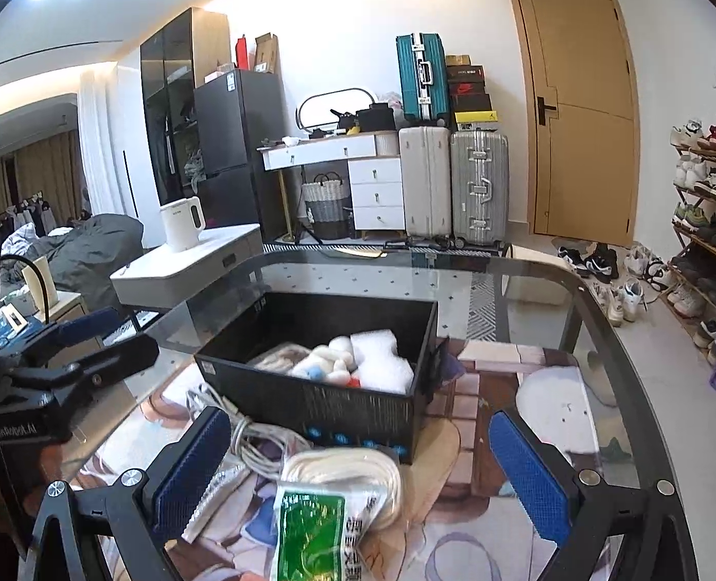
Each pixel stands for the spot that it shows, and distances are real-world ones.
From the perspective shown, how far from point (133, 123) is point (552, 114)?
12.114 feet

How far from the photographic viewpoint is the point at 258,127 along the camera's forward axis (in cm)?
209.3

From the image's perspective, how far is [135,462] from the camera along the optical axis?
0.663 ft

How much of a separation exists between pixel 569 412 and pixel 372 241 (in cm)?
194.3

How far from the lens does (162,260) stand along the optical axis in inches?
46.43

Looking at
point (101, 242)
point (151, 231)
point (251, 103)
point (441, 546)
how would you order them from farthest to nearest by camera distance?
point (151, 231) → point (251, 103) → point (101, 242) → point (441, 546)

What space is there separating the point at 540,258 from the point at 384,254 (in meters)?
0.799

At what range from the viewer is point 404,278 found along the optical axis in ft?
1.707

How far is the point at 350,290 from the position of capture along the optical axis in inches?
19.85

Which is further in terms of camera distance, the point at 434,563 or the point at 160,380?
the point at 160,380

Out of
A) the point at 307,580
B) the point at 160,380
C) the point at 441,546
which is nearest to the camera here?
the point at 307,580

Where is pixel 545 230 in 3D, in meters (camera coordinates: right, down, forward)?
(1.414, -0.493, 2.069)

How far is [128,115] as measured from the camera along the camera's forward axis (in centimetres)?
224.4

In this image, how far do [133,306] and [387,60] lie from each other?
2.241 m

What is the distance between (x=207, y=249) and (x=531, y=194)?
2.116m

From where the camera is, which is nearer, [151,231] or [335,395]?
[335,395]

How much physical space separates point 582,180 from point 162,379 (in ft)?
8.416

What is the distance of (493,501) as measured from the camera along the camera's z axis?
0.162 metres

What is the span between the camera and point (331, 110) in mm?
1984

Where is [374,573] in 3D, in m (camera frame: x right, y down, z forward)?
(0.010, 0.164, 0.129)

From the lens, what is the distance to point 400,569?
129 millimetres

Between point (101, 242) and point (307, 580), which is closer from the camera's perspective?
point (307, 580)

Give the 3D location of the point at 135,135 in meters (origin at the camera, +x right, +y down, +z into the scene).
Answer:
(-2.235, -1.647, 2.338)
